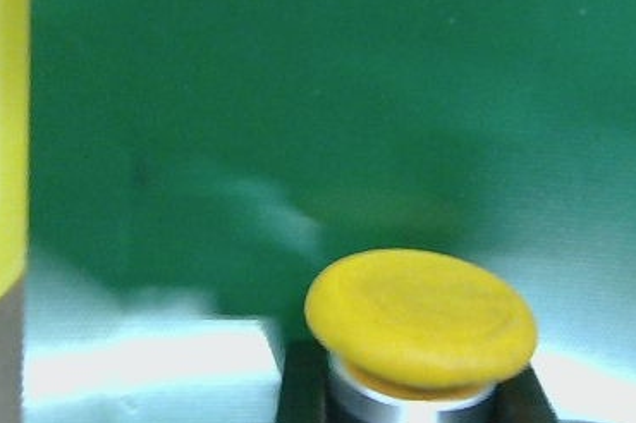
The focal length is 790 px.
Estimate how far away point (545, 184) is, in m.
0.16
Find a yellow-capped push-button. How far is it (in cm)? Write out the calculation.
Location: (415, 318)
Edges: (307, 310), (536, 331)
Span in the image = sqrt((536 - 307)^2 + (331 - 310)^2) = 230 px
Actual span: about 4.0 cm
Depth = focal length * actual span / span in the image = 790 * 4.0 / 230 = 13.7 cm
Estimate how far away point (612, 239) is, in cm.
15.8
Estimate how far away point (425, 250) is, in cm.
15.6
